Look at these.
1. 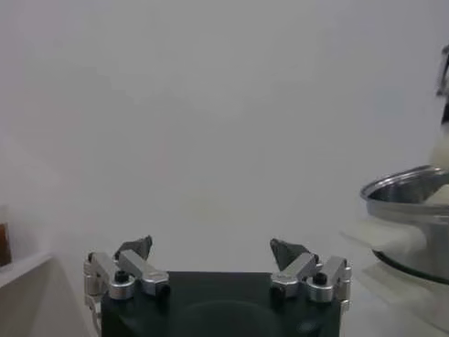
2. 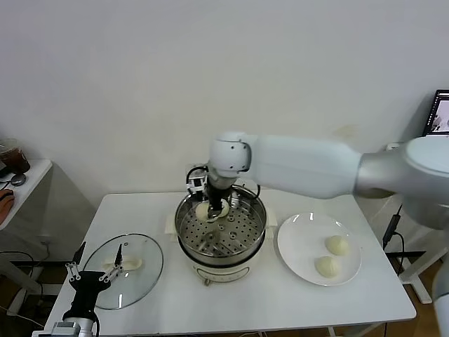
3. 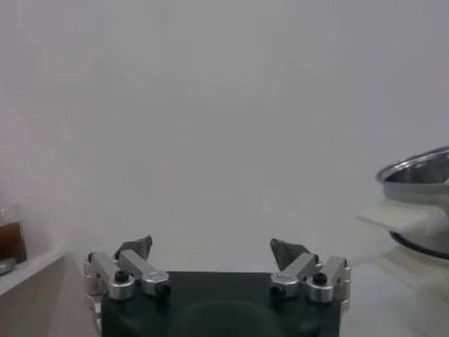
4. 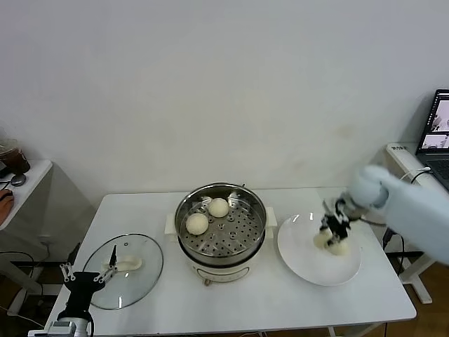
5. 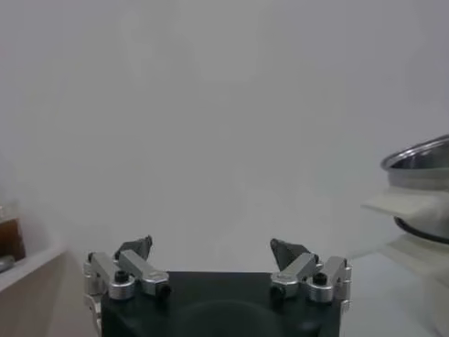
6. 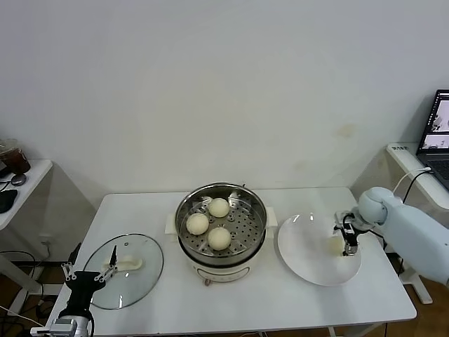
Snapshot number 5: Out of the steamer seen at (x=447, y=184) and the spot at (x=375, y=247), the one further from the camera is the spot at (x=375, y=247).
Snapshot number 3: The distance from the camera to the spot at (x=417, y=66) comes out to 63.7 centimeters.
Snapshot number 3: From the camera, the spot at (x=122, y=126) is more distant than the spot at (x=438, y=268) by 33.9 centimeters.
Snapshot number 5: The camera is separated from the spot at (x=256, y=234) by 66.2 centimeters.
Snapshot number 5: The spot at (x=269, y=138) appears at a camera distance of 64.2 centimeters.
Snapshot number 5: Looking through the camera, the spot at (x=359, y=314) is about 47.6 centimeters away.
